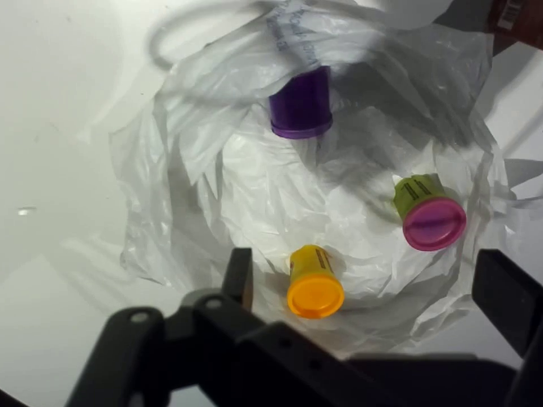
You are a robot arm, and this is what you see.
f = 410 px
Query: Between the orange-lidded yellow tub at column 314, row 279 and the pink-lidded tub at column 428, row 212, how far is it (inches)?
Result: 4
Query: Between the purple tub at column 300, row 104 and the spot at column 169, row 34, how far is it (inches)?
Result: 4
Query: Between the spot at column 406, row 193 and the spot at column 156, row 184, how far is it (inches)?
Result: 8
Query: Between the spot at column 260, row 40 and the spot at column 204, row 273, how far is it (inches)?
Result: 7
Query: Between the spot at column 42, row 24 and the spot at column 418, row 81, how far is it (inches)?
Result: 10
Query: Is the spot at column 418, row 81 more in the foreground than the orange-lidded yellow tub at column 314, row 279?
Result: Yes.
